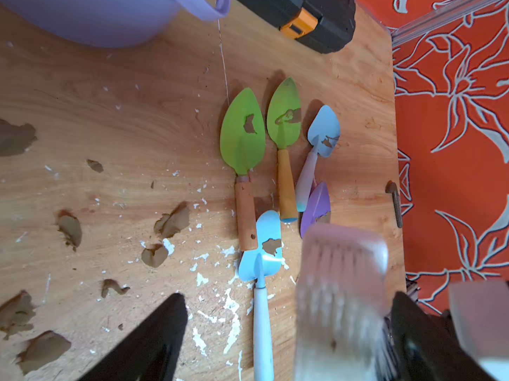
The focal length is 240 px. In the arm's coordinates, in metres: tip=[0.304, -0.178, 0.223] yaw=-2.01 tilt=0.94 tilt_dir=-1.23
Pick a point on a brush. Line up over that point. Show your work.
Brush: at (343, 347)
Where the gripper would land: (284, 304)
Offset right in the picture ≈ 0.006 m
Offset up in the picture ≈ -0.009 m
Picture right, in the arm's axes = (cos(yaw), sin(yaw)) = (cos(-2.01), sin(-2.01)) = (-0.425, -0.905)
Picture up, in the arm's axes = (-sin(yaw), cos(yaw)) = (0.905, -0.425)
Move = offset right * picture right + offset up * picture up = 0.006 * (-0.425, -0.905) + (-0.009) * (0.905, -0.425) = (-0.011, -0.002) m
New position = tip + move = (0.304, -0.178) + (-0.011, -0.002) = (0.293, -0.180) m
Length of the move = sqrt((-0.011)^2 + (-0.002)^2) = 0.011 m
Already lined up (within 0.02 m)? 0.011 < 0.02, so yes
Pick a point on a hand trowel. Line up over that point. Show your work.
Hand trowel: at (242, 130)
Where the gripper would land: (284, 304)
Offset right in the picture ≈ 0.105 m (measured parallel to the ground, though from here the point appears left of the landing spot)
Offset up in the picture ≈ 0.132 m
Picture right, in the arm's axes = (cos(yaw), sin(yaw)) = (cos(-2.01), sin(-2.01)) = (-0.425, -0.905)
Picture up, in the arm's axes = (-sin(yaw), cos(yaw)) = (0.905, -0.425)
Move = offset right * picture right + offset up * picture up = 0.105 * (-0.425, -0.905) + 0.132 * (0.905, -0.425) = (0.075, -0.151) m
New position = tip + move = (0.304, -0.178) + (0.075, -0.151) = (0.379, -0.329) m
Length of the move = sqrt(0.075^2 + (-0.151)^2) = 0.169 m
Already lined up (within 0.02 m)? 0.169 >= 0.02, so no
